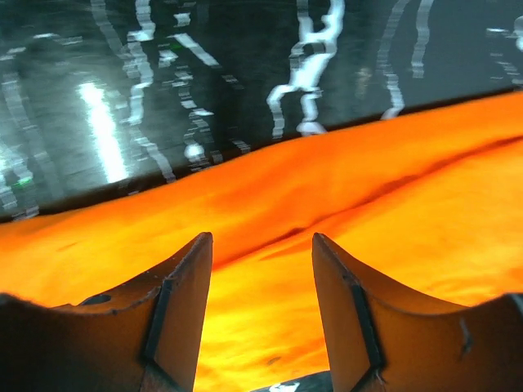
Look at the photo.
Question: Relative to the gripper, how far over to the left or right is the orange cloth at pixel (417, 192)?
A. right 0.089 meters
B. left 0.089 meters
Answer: A.

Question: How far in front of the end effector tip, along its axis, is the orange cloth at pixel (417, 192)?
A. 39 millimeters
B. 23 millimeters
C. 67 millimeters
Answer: A.

